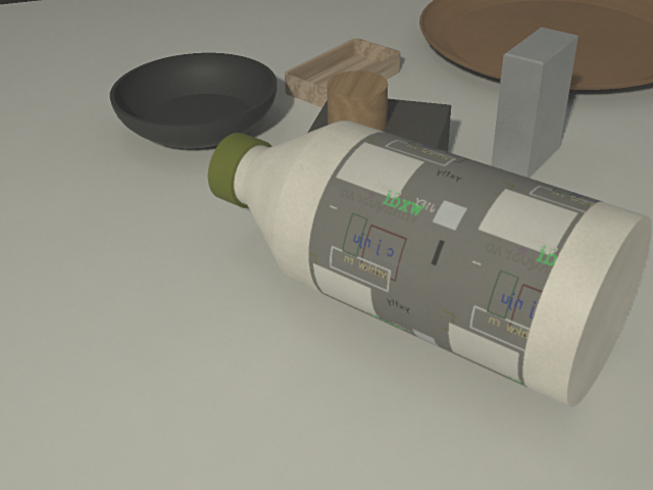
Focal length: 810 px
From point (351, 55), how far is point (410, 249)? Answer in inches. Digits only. 11.0
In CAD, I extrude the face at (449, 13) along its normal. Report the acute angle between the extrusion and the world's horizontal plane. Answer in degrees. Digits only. 67
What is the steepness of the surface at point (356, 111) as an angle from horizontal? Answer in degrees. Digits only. 90
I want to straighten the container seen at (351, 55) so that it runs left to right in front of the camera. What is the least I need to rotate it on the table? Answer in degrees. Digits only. 49
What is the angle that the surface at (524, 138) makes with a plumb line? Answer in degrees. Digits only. 0
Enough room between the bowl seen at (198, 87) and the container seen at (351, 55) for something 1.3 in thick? No.
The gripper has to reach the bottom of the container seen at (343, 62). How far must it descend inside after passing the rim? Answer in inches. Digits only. 0.4
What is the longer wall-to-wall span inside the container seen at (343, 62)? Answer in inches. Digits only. 2.6
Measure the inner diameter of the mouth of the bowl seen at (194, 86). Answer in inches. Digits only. 3.3
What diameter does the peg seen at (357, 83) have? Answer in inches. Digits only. 1.1
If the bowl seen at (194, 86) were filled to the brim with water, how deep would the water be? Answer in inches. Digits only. 0.8
